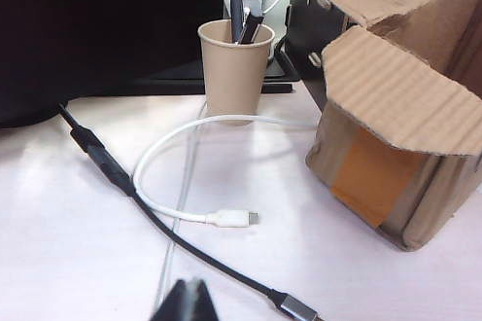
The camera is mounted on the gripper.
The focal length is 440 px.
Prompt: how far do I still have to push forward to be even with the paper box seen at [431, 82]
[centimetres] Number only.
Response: 15.5

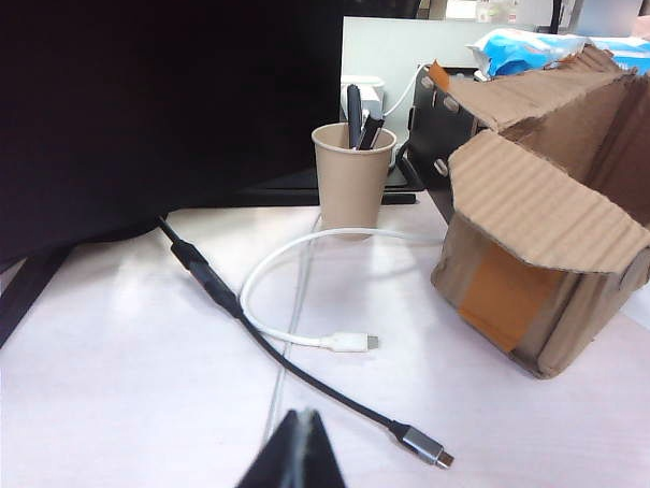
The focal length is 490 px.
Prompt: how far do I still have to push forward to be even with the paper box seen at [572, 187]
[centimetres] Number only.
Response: 15.7

